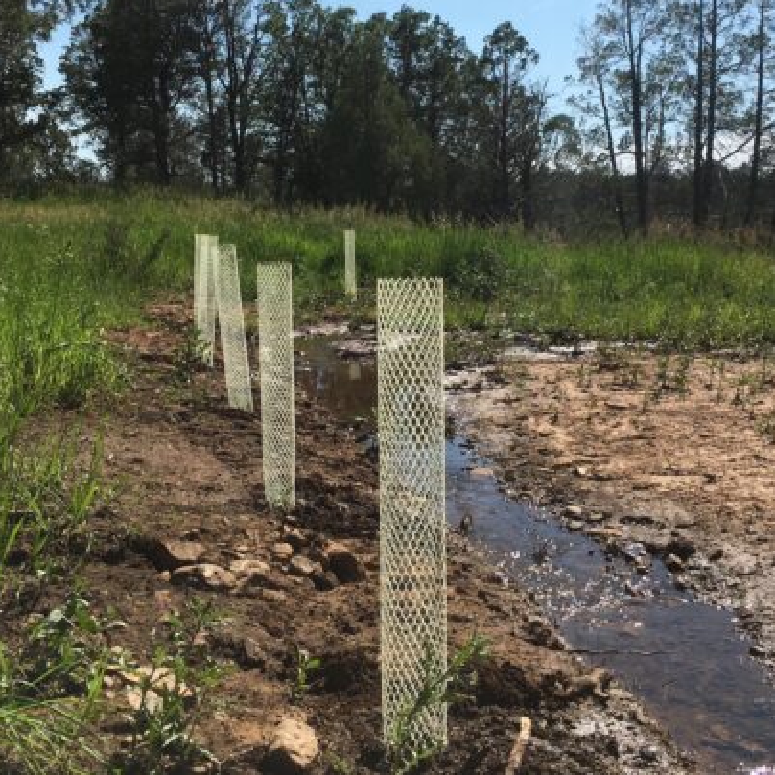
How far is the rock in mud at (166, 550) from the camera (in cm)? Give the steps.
Edge pixels: (126, 544), (206, 553)
Real size ≈ 27.7 cm
Size in pixels = √((206 − 126)² + (553 − 544)²) = 81 px
Focal length ≈ 950 px
Distance = focal length × real size / size in pixels = 950 × 27.7 / 81 = 324.9 cm
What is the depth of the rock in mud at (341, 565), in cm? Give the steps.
Edge pixels: (326, 544), (361, 581)
Real size ≈ 19.5 cm
Size in pixels = √((361 − 326)² + (581 − 544)²) = 51 px
Distance = focal length × real size / size in pixels = 950 × 19.5 / 51 = 363.2 cm
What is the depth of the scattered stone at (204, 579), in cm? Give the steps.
Edge pixels: (171, 572), (239, 583)
Real size ≈ 23.0 cm
Size in pixels = √((239 − 171)² + (583 − 572)²) = 69 px
Distance = focal length × real size / size in pixels = 950 × 23.0 / 69 = 316.7 cm
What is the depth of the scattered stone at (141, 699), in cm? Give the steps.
Edge pixels: (124, 695), (163, 702)
Real size ≈ 9.7 cm
Size in pixels = √((163 − 124)² + (702 − 695)²) = 40 px
Distance = focal length × real size / size in pixels = 950 × 9.7 / 40 = 230.4 cm
